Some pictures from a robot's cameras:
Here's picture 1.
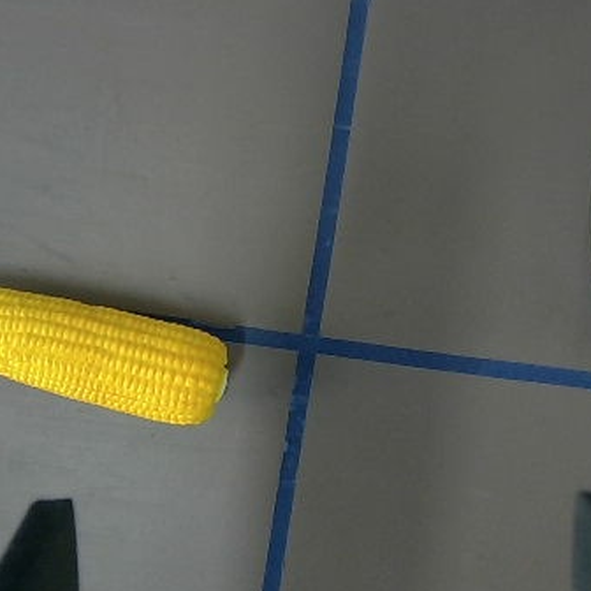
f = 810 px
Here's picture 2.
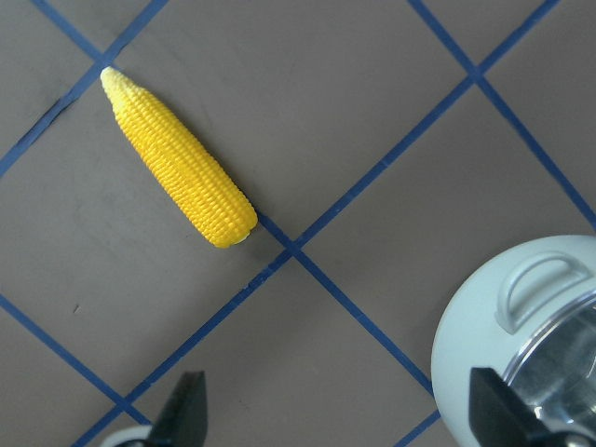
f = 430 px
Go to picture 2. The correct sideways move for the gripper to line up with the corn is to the left.
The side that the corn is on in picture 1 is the left.
